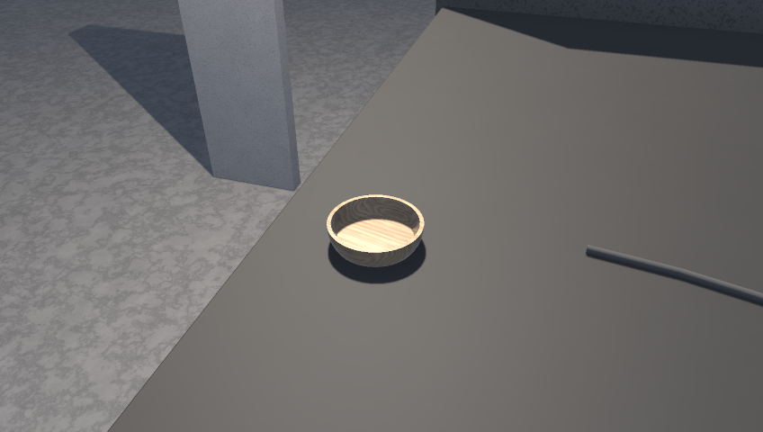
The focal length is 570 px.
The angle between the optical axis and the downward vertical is 54 degrees.
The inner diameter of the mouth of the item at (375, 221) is 62 mm.
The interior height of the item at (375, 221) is 14 mm.
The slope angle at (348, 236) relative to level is 0 degrees.
